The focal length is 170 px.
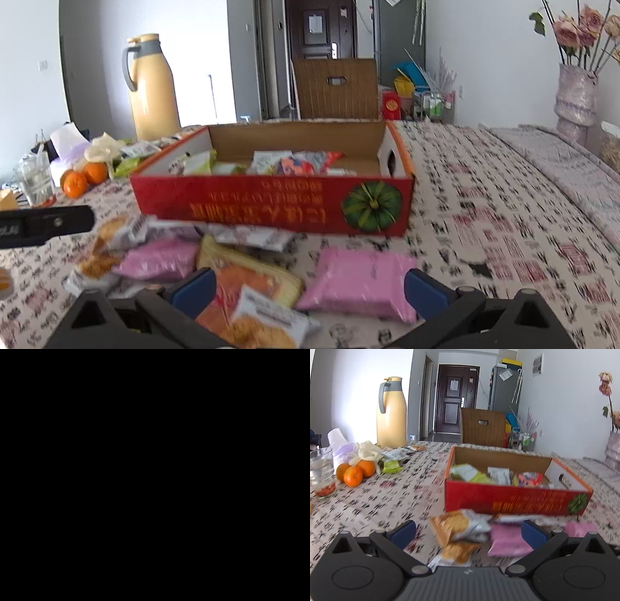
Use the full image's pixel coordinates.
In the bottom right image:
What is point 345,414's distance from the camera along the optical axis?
2534 mm

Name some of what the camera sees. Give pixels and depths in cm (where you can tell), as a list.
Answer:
- yellow thermos jug (390, 415): 60.3 cm
- wooden chair (483, 426): 131.5 cm
- glass (320, 472)
- red cardboard box (517, 499): 29.6 cm

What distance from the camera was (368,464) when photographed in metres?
0.400

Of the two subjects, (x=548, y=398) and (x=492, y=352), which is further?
(x=492, y=352)

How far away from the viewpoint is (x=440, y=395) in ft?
14.827

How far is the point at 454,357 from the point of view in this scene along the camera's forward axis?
3.976 m

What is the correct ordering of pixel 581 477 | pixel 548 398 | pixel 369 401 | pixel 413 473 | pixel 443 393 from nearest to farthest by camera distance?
pixel 413 473 → pixel 581 477 → pixel 548 398 → pixel 369 401 → pixel 443 393

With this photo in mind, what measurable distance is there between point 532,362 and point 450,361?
2.872 m

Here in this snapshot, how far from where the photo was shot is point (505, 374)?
2725 mm

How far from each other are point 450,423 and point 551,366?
3.625 metres

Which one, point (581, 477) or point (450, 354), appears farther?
point (450, 354)

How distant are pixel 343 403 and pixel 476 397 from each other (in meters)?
3.590

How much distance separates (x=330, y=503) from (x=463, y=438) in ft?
3.635

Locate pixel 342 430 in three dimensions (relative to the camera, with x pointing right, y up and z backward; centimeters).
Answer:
(-253.8, 94.6, -266.1)

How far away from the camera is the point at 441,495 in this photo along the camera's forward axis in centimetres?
36.8

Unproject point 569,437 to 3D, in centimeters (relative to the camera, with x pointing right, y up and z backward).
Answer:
(100.6, 37.6, -135.3)

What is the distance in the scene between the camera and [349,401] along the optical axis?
2.435m

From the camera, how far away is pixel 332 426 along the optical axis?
2.609m
